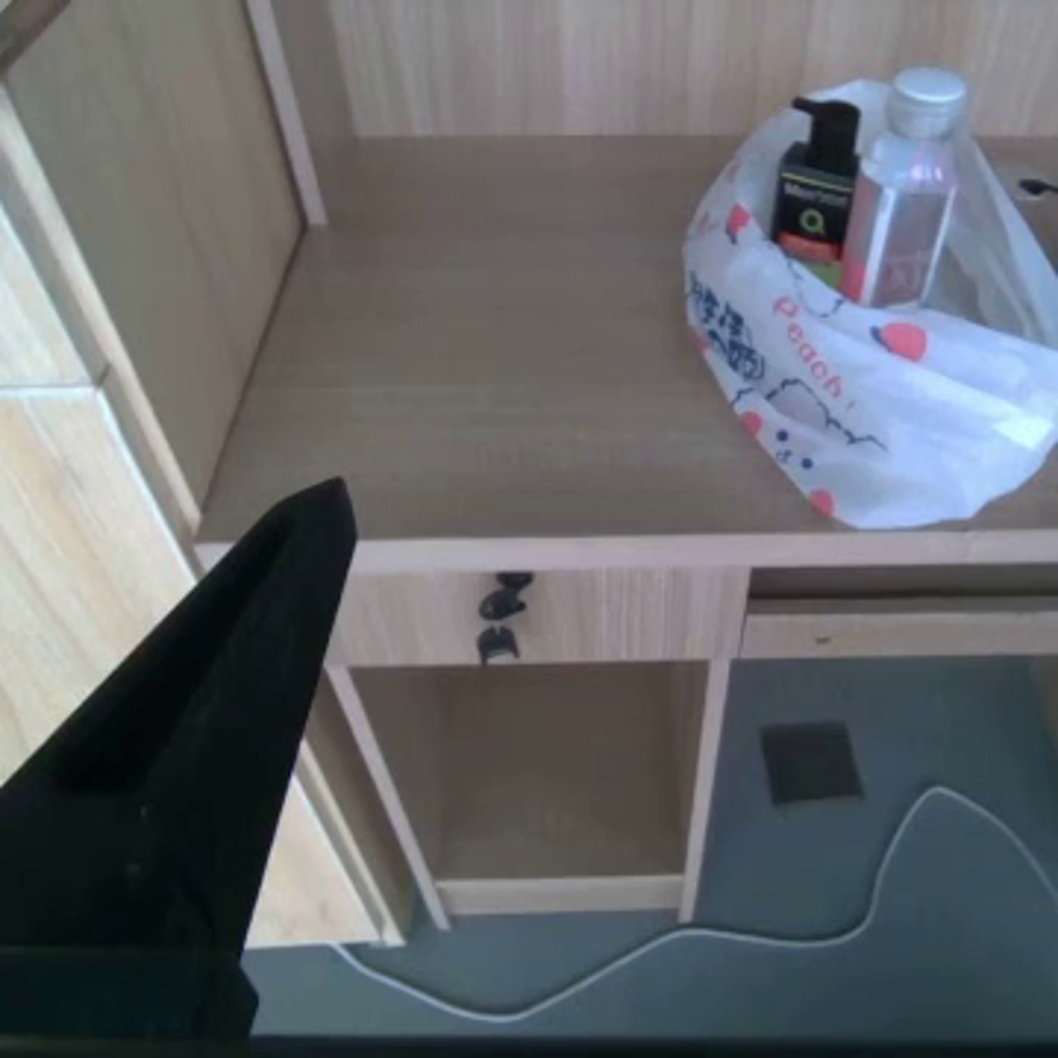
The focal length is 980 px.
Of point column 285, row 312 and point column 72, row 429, point column 285, row 312 is lower.
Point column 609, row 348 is 0.0 centimetres above the work surface.
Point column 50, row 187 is 18.7 centimetres above the work surface.
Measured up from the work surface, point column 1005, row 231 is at 7.0 centimetres.
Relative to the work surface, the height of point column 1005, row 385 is 8.3 centimetres.
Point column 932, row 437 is 6.2 centimetres above the work surface.
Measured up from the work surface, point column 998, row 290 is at 5.5 centimetres.
